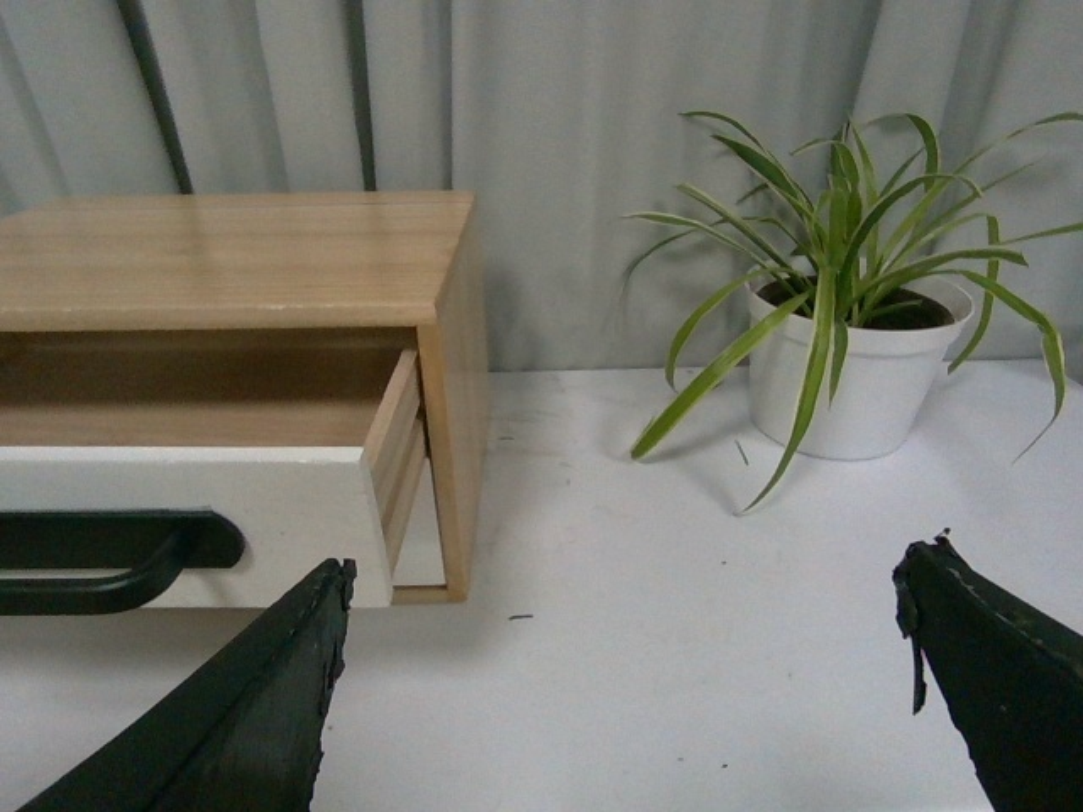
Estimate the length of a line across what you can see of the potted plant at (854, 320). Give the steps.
True span ≈ 27.9 cm
Edges: (854, 458), (855, 124)
Apparent span = √((855 − 854)² + (458 − 124)²) = 334 px
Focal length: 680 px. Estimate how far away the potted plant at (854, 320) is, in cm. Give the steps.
Distance = focal length × true span ÷ apparent span = 680 × 27.9 ÷ 334 = 56.8 cm
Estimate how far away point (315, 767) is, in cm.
9.0
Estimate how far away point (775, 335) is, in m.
0.53
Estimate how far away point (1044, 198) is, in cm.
58.9
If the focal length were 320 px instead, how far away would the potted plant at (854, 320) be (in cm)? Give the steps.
Distance = focal length × true span ÷ apparent span = 320 × 27.9 ÷ 334 = 26.7 cm
